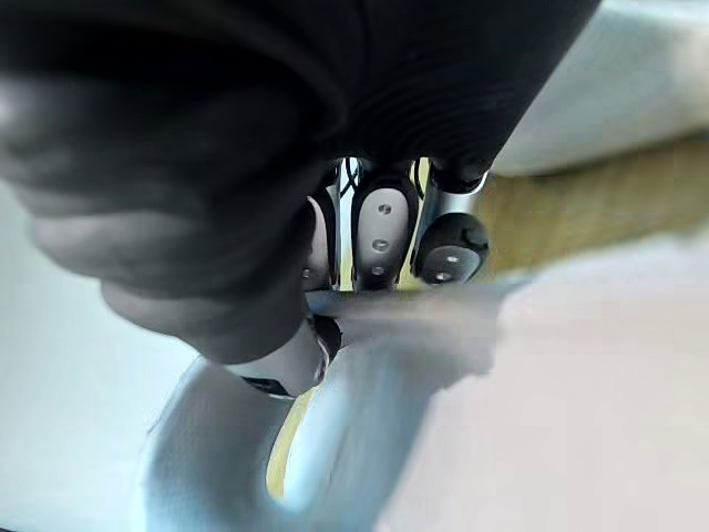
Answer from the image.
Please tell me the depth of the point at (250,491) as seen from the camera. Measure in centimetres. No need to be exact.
roughly 12 centimetres
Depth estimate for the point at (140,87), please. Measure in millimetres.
roughly 35 millimetres
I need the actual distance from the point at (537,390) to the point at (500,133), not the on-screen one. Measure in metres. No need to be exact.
roughly 0.09 metres
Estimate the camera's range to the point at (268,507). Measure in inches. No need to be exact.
roughly 5 inches
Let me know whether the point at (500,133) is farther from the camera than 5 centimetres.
yes
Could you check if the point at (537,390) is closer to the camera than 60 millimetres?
no
